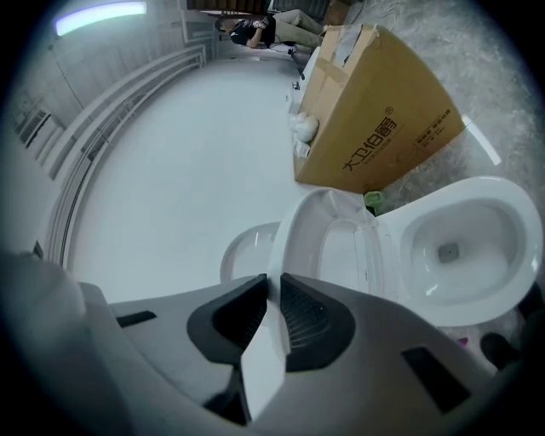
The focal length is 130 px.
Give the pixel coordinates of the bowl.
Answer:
(464, 247)

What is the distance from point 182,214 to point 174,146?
0.604 meters

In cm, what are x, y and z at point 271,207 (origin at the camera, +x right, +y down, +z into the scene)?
(-2.0, -3.9, 74.2)

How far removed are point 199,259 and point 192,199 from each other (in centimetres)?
35.0

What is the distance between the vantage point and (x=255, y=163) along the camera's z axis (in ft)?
2.706

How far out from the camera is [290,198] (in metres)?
0.777

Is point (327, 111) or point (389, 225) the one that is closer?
point (389, 225)

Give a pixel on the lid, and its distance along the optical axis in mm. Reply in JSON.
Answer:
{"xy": [242, 252], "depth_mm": 463}

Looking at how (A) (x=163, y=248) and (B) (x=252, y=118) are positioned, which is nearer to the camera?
(A) (x=163, y=248)

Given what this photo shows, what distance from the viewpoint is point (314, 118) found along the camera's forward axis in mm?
523

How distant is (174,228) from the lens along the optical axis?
61.5cm

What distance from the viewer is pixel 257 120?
97.3cm

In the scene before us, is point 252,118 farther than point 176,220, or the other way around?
point 252,118

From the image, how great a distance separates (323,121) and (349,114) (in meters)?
0.132

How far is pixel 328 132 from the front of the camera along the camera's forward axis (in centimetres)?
45.4

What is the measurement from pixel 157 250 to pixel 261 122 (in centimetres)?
120.4

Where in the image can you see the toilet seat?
[299,226]

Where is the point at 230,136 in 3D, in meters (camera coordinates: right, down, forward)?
(-0.343, -0.600, 0.880)

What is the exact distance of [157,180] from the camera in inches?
27.14

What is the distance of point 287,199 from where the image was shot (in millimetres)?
772
